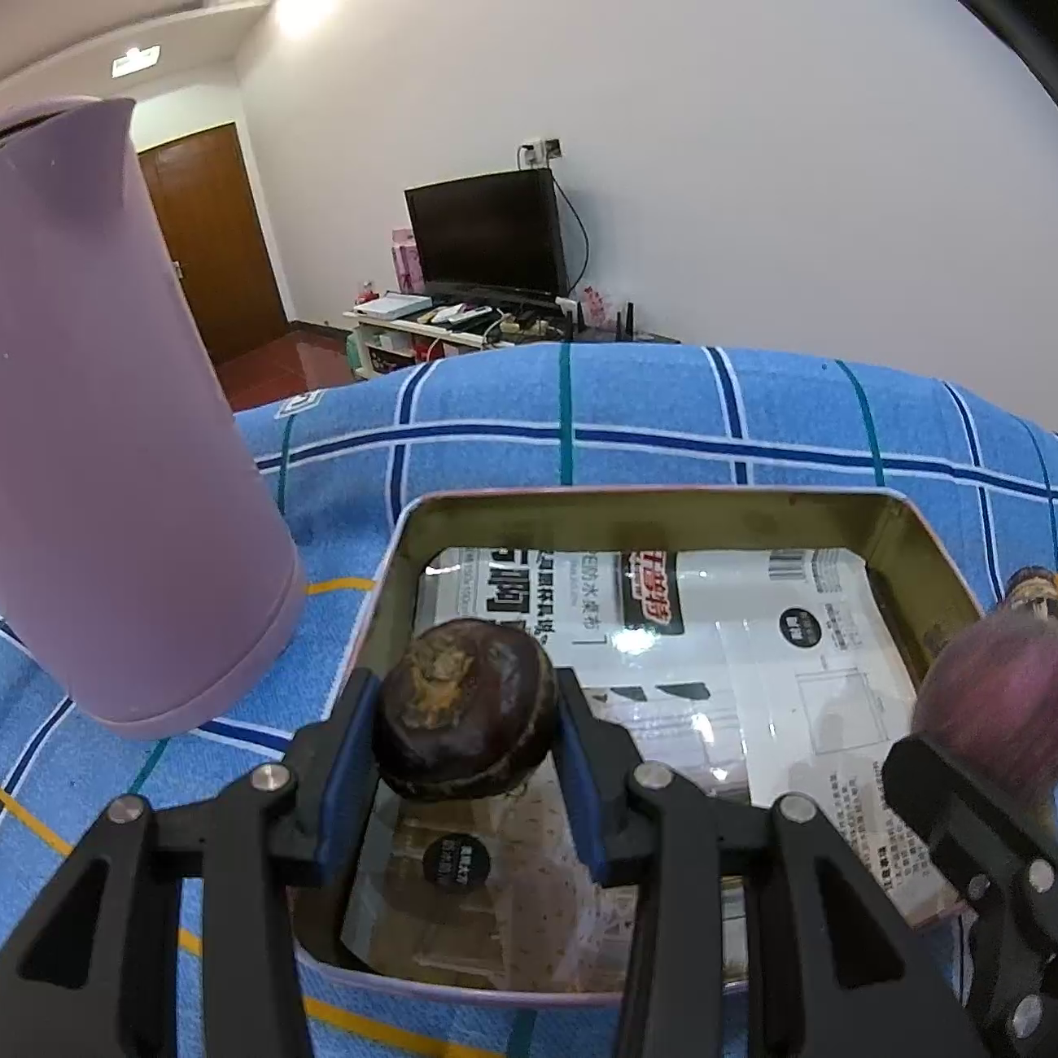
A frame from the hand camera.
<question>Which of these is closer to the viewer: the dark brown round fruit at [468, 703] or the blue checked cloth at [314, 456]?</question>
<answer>I'd say the dark brown round fruit.</answer>
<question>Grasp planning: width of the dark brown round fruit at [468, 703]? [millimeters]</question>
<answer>Something like 38 millimeters.</answer>
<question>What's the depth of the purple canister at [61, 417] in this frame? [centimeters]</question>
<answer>Close to 10.4 centimeters.</answer>
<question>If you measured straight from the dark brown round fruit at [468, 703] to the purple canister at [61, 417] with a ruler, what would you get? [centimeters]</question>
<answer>Estimated: 13.5 centimeters.</answer>
